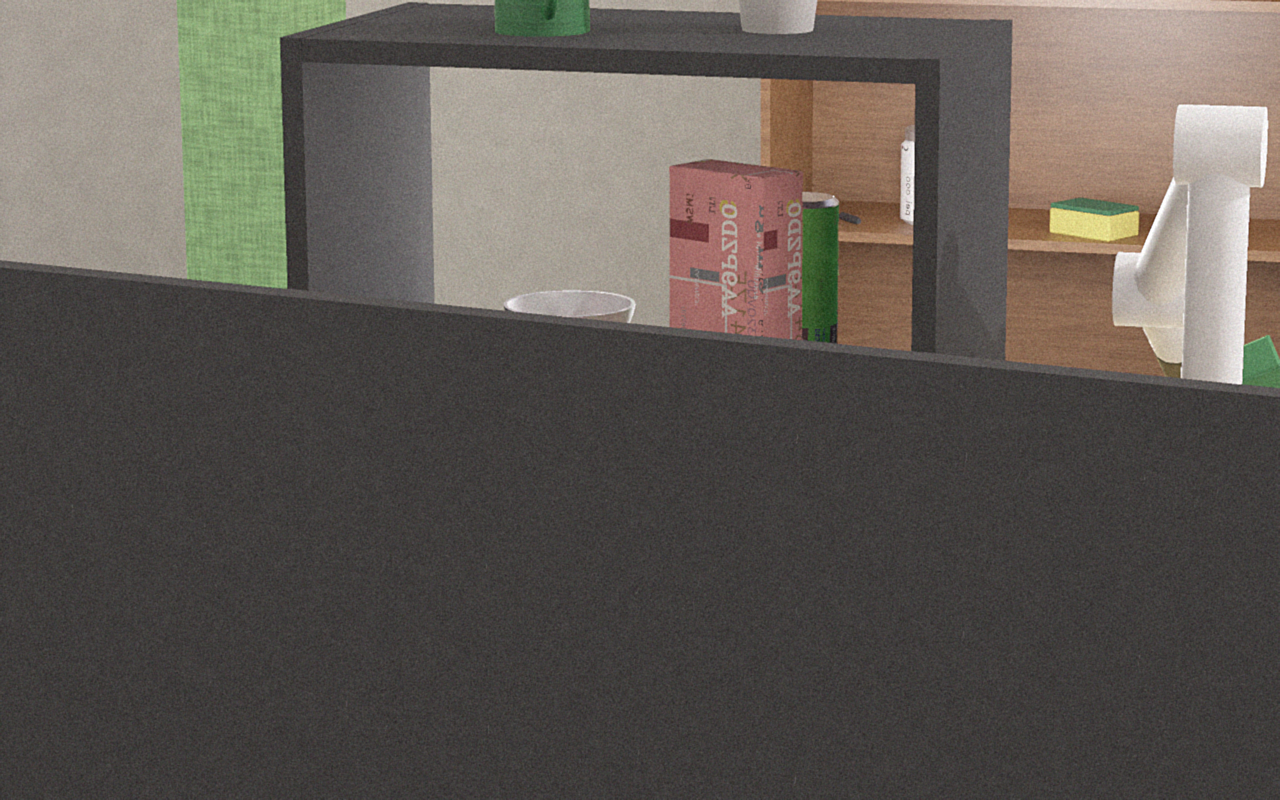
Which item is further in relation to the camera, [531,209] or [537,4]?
[531,209]

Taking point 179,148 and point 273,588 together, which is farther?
point 179,148

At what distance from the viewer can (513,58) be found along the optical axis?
231.1 centimetres

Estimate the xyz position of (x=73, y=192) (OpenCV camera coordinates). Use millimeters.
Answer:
(-1012, -371, 5679)

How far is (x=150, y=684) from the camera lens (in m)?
2.011

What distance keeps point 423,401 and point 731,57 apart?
0.497m

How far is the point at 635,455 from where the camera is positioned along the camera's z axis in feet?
5.950

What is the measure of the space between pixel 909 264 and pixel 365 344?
212.0 centimetres

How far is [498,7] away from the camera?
2.378 m

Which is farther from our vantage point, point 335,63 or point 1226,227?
point 335,63

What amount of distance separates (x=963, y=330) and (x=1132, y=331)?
61.84 inches

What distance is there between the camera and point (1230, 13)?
3.761 m

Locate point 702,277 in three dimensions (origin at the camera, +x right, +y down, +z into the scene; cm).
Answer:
(4.6, -9.0, 234.6)

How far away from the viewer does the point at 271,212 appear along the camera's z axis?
460.6 cm

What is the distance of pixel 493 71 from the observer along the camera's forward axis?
5.402m

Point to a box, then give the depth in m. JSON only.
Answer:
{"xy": [736, 248], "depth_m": 2.319}

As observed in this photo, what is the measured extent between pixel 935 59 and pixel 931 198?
98mm

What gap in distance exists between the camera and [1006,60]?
96.04 inches
